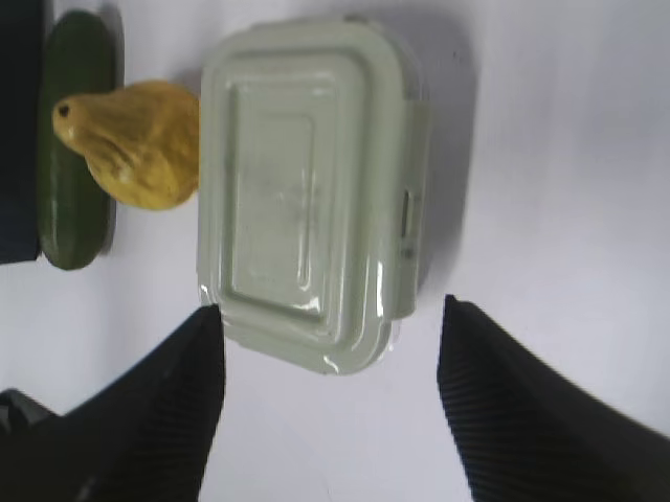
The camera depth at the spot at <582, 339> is 20.8 cm.
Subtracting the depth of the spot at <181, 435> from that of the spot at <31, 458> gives -2.7 cm.
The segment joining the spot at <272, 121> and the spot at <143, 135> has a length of 9.0 cm.
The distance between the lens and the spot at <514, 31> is 21.3 cm.
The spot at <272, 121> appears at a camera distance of 20.7 cm.
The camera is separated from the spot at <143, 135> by 26.1 cm.
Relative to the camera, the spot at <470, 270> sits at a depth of 23.1 cm.
